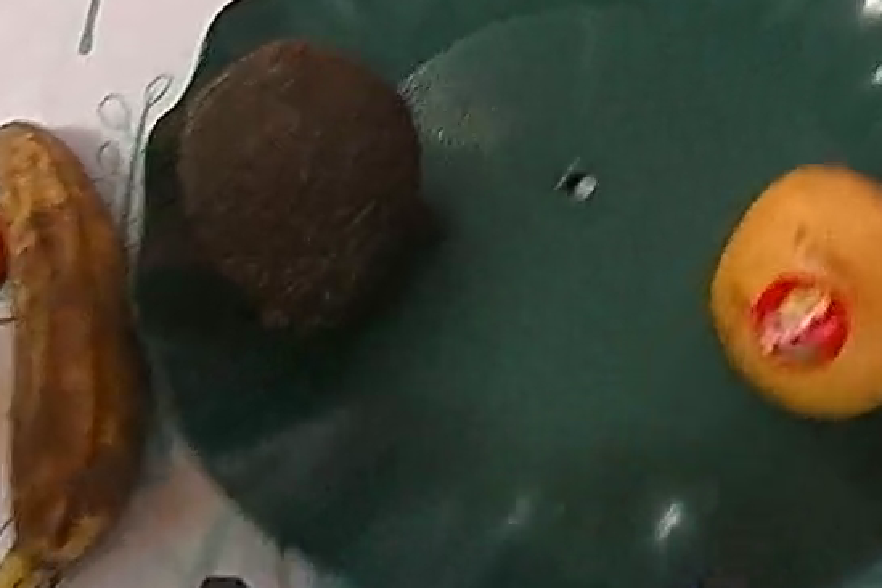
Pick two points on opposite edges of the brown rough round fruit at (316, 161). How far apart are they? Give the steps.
Actual span ~ 6.4 cm
Edges: (224, 288), (382, 73)
Span in the image = sqrt((382 - 224)**2 + (288 - 73)**2) = 267 px
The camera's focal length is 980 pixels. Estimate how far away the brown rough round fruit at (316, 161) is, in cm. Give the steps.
Depth = focal length * actual span / span in the image = 980 * 6.4 / 267 = 23.5 cm
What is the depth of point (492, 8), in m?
0.288
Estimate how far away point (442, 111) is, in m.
0.276
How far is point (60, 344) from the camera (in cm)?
23.6
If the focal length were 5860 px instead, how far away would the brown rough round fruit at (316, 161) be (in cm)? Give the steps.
Depth = focal length * actual span / span in the image = 5860 * 6.4 / 267 = 140.5 cm
